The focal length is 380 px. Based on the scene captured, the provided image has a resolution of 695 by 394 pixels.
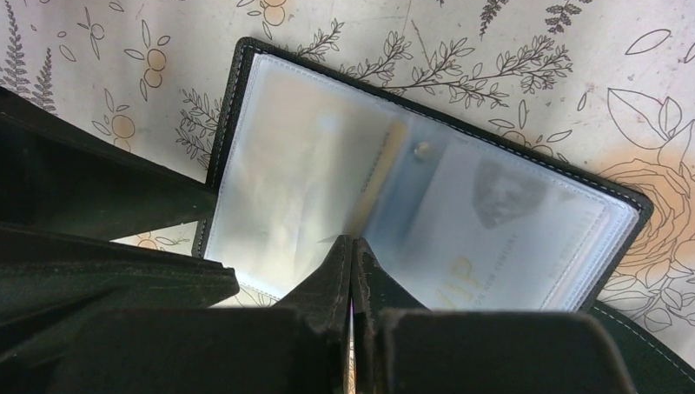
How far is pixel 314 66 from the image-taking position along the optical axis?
144 millimetres

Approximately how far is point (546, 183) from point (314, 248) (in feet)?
0.298

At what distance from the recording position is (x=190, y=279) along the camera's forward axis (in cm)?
11.8

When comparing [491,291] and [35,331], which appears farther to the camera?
[491,291]

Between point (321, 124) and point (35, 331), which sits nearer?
point (35, 331)

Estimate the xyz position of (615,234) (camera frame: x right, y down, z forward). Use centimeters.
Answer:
(9.3, 1.3, 12.7)

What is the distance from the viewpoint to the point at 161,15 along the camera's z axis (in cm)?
15.7

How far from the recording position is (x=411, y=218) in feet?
0.466

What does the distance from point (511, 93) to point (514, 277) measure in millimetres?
66

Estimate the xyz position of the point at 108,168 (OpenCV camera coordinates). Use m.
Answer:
(-0.084, -0.010, 0.132)

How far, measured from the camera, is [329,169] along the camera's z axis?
14.7 cm

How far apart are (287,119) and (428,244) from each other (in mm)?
73

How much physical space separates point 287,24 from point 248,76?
2.5cm

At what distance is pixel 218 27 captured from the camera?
0.152 metres

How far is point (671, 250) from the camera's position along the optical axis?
0.128m

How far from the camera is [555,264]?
132mm

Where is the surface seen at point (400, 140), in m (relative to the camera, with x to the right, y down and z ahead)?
(0.019, -0.021, 0.139)

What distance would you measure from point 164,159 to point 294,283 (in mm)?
82

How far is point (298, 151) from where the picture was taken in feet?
0.487

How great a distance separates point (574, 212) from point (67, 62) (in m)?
0.224
